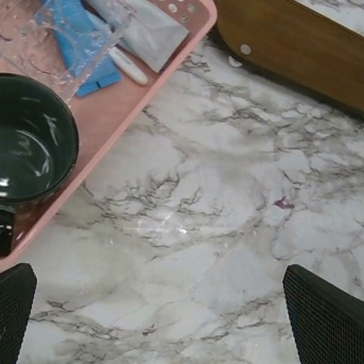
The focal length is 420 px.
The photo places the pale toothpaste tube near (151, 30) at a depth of three hundred ninety-two millimetres.
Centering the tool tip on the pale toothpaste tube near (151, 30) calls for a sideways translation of eighteen millimetres left.
